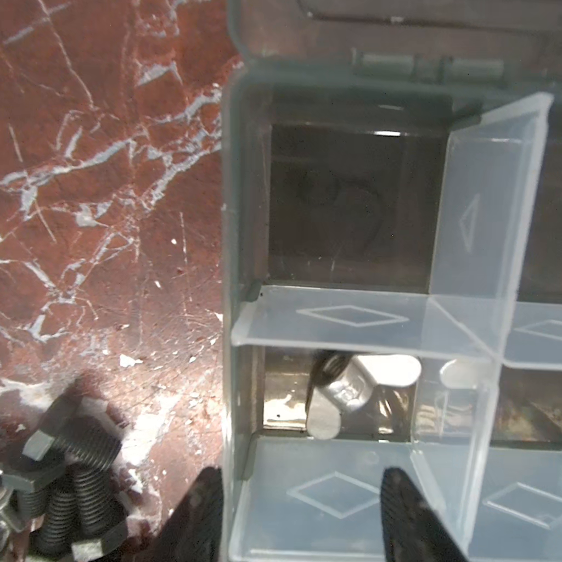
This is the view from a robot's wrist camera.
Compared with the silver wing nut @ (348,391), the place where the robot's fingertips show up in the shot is lower.
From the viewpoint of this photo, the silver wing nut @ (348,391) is 5.7 inches away.
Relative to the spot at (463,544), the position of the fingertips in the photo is higher.
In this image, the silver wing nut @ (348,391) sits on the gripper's right.
